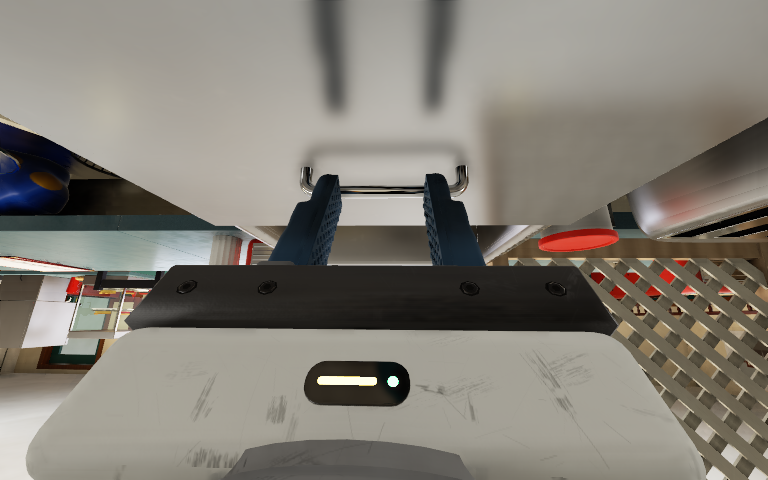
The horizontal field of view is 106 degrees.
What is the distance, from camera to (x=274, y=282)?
0.075 m

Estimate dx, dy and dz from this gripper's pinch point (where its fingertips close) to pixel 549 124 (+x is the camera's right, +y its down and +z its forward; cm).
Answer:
(8.3, -3.0, -1.7)

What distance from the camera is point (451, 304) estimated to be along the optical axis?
0.068 meters

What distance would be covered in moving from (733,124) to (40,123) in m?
0.345

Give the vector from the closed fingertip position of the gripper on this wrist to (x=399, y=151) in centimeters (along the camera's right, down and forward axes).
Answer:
(1.0, -2.4, 0.8)

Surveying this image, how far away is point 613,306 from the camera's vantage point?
68.4 cm

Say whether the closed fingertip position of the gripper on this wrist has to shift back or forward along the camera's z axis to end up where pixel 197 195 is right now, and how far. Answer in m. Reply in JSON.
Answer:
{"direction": "forward", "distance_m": 0.072}

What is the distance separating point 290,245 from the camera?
0.107 metres

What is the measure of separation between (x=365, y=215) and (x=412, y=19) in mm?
188

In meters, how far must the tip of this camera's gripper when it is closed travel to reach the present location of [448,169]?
0.054

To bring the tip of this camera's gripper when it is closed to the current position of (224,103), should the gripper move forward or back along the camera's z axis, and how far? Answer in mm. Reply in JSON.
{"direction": "back", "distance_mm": 29}

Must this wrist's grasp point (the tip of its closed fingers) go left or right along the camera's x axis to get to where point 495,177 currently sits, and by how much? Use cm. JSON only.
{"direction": "right", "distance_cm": 7.7}

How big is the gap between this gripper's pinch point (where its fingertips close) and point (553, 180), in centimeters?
12.6

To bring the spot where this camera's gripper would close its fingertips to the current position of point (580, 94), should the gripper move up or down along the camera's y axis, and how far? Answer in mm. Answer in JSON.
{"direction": "up", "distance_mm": 35}

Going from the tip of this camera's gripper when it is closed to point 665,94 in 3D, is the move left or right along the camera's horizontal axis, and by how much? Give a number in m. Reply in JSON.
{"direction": "right", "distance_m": 0.121}

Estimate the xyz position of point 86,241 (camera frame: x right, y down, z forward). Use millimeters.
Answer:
(-906, 5, 890)

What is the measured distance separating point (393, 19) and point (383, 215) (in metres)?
0.186

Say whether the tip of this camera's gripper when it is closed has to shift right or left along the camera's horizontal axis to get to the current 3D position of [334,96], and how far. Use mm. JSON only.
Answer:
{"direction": "left", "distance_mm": 21}

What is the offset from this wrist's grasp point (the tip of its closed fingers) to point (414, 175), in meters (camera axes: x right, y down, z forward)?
(0.022, -0.016, 0.036)

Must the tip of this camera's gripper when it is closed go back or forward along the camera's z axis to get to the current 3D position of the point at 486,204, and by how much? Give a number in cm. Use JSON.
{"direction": "forward", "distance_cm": 8.4}
